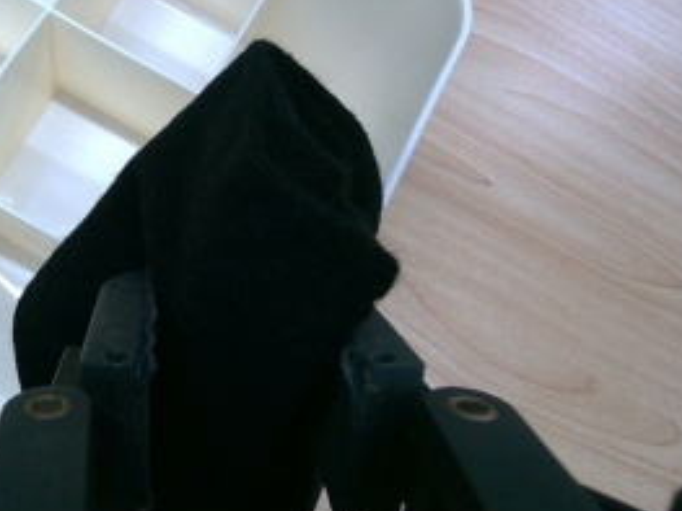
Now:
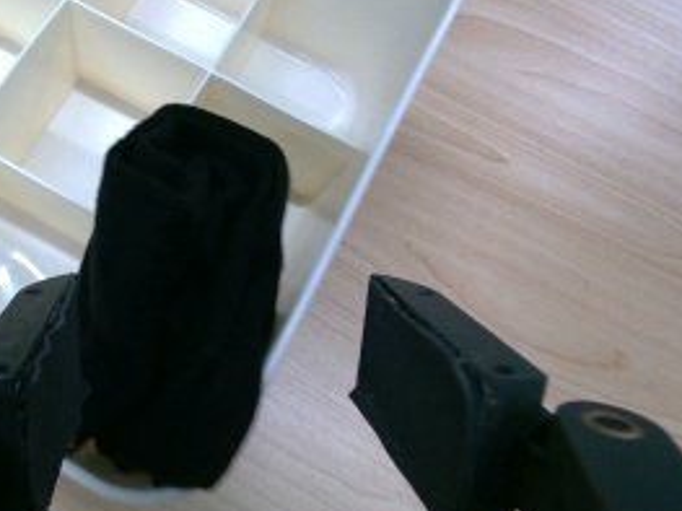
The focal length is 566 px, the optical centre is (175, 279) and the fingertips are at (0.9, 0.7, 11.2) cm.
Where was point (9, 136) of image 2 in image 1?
out of view
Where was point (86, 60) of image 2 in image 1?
[66, 71]
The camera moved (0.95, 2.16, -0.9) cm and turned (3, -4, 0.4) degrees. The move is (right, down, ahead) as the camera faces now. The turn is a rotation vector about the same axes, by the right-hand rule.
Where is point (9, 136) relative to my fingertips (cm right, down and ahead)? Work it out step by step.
In image 1: out of view, so can't triangulate
Depth ~ 20.8 cm
Right of the camera = (x - centre x) * depth / focal length = (9 - 175) * 20.8 / 566 = -6.1 cm
Down from the camera = (y - centre y) * depth / focal length = (136 - 279) * 20.8 / 566 = -5.3 cm
From the fingertips = (right, down, depth) - fingertips = (-6.1, -5.3, 20.8) - (0.9, 0.7, 11.2) = (-7.0, -6.0, 9.6) cm
Between the fingers? no
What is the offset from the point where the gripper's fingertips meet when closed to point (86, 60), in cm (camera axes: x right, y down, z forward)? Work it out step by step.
In image 1: (66, 71)
Lens distortion: small
Corrected for the turn = (66, 71) rotated by (-3, 4, -0.4) degrees = (107, 107)
Parallax in y = 107 - 60 = 47 px
Pixels from centre = 107 - 279 = -172 px
Depth = (focal length * move down - pixels from centre * move ahead) / parallax = (566 * 2.16 - (-172) * (-0.9)) / 47 = (1222.56 - 154.8) / 47 = 1067.76 / 47 = 22.7 cm
Right of the camera = (x - centre x) * depth / focal length = (86 - 175) * 22.7 / 566 = -3.6 cm
Down from the camera = (y - centre y) * depth / focal length = (60 - 279) * 22.7 / 566 = -8.8 cm
From the fingertips = (right, down, depth) - fingertips = (-3.6, -8.8, 22.7) - (0.9, 0.7, 11.2) = (-4.5, -9.5, 11.5) cm
Between the fingers? no
